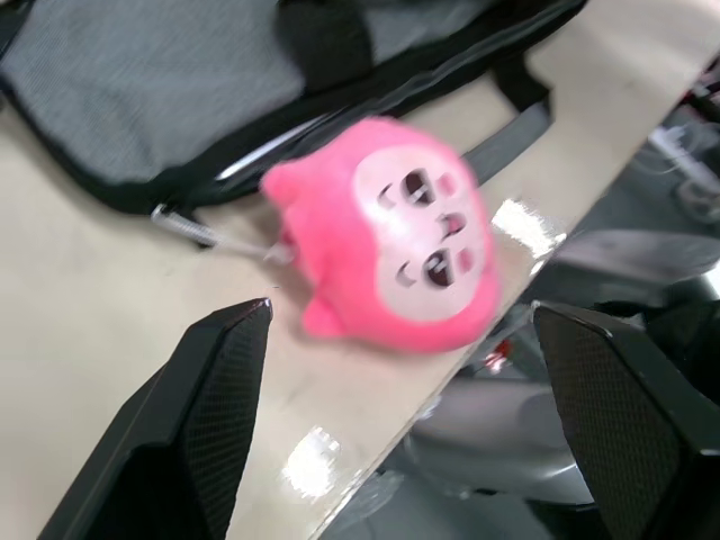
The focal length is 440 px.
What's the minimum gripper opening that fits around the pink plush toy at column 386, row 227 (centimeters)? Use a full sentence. The true width of the pink plush toy at column 386, row 227 is 8.0 cm.
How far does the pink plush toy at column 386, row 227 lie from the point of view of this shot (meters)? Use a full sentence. In this image, the depth of the pink plush toy at column 386, row 227 is roughly 0.161 m.
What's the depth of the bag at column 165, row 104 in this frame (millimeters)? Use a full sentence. In this image, the depth of the bag at column 165, row 104 is roughly 206 mm.
